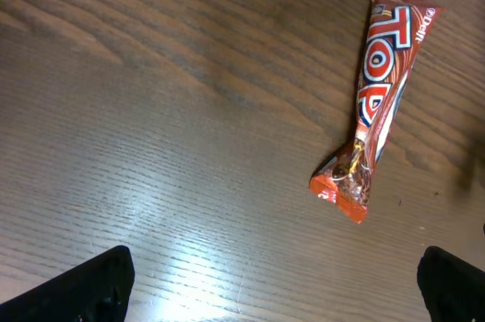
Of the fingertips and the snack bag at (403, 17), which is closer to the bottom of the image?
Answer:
the fingertips
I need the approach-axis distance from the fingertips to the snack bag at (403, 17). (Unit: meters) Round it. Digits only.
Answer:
0.17
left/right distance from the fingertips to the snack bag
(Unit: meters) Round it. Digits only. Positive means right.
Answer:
+0.09
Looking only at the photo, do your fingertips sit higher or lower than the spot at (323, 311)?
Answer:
higher
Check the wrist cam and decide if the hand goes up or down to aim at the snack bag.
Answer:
up
